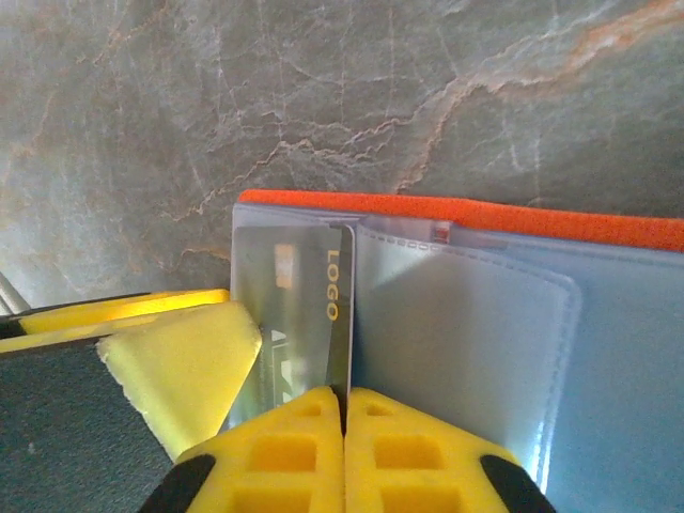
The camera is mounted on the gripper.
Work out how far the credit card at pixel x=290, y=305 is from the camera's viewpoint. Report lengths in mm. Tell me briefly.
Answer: Around 109 millimeters.
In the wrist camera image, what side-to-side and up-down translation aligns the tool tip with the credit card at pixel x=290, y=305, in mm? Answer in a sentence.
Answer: The move is 15 millimeters left and 13 millimeters up.
